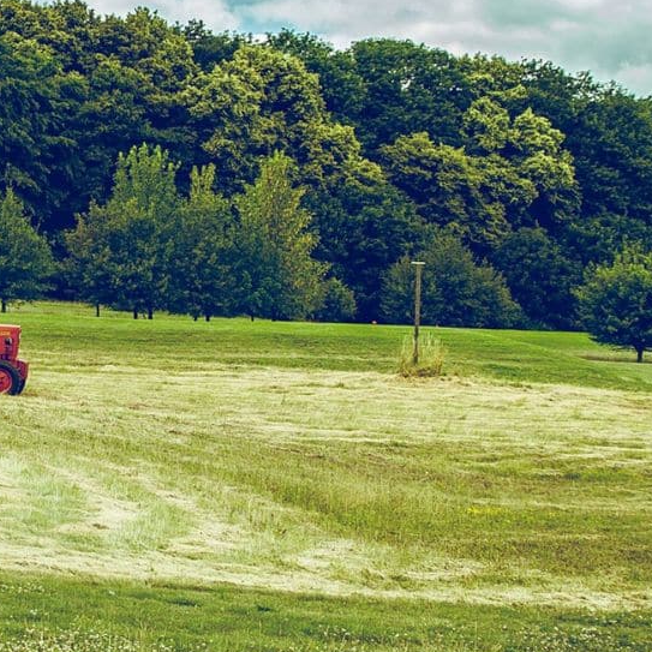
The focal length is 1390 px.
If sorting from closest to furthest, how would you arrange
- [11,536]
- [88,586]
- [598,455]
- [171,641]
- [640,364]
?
[171,641] < [88,586] < [11,536] < [598,455] < [640,364]

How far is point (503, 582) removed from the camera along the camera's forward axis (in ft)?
64.5

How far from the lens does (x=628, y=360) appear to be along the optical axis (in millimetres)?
72790

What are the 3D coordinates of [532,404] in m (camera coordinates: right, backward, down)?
(6.57, -45.03, 2.47)

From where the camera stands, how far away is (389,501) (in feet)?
83.9

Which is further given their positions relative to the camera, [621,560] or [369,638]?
[621,560]

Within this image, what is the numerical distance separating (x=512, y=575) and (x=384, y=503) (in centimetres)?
534

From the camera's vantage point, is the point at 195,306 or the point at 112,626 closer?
the point at 112,626

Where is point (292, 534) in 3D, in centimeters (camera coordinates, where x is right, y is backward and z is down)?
(-53, -2166, 322)

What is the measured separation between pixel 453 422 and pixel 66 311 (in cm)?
4266

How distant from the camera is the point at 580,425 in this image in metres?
40.0

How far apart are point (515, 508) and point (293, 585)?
31.6 ft

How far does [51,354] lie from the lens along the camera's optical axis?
165 ft

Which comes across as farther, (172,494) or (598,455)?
(598,455)

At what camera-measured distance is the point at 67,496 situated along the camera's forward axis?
21.9m

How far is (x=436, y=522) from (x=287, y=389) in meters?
21.0

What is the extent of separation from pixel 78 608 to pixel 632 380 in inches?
1762

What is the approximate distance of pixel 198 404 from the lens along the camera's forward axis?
39528 mm

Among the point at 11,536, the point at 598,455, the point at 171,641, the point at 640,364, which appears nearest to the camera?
the point at 171,641

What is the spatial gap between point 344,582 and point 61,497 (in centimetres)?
542

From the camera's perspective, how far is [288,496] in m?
24.9

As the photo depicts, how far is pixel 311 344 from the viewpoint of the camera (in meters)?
59.1

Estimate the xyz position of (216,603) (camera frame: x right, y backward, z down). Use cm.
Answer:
(-122, -1555, 307)
